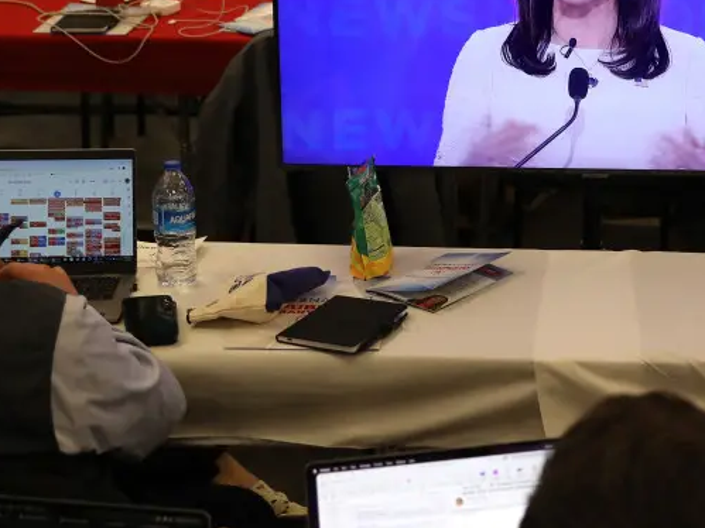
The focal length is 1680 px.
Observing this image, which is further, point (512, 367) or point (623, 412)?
point (512, 367)

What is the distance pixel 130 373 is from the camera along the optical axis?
7.75ft

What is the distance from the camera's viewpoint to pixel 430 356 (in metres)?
2.70

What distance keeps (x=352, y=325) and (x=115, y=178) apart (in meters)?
0.50

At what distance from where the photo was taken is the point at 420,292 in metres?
2.92

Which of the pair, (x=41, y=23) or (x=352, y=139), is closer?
(x=352, y=139)

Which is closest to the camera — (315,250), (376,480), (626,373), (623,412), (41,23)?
(623,412)

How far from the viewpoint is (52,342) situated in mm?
2245

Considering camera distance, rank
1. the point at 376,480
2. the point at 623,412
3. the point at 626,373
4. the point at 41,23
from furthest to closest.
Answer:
the point at 41,23
the point at 626,373
the point at 376,480
the point at 623,412

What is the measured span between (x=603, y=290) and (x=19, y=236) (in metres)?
1.01

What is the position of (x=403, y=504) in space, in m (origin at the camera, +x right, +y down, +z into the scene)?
(0.06, 0.27, 1.92)

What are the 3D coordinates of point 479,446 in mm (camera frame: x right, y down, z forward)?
(144, 207, 1921)

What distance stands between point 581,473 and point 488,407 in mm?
1459

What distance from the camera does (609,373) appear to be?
264 centimetres

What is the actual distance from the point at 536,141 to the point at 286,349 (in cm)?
61

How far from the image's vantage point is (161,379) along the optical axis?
2449mm

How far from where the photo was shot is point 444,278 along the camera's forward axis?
2.97 meters

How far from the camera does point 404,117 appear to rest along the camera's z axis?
303 cm

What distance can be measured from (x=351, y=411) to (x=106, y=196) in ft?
1.92

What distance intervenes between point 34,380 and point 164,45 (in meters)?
2.39

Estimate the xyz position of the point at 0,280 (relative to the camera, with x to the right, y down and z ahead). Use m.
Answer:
(-0.48, 0.02, 2.38)

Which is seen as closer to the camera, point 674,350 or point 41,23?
point 674,350

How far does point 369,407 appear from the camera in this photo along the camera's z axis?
2767 mm
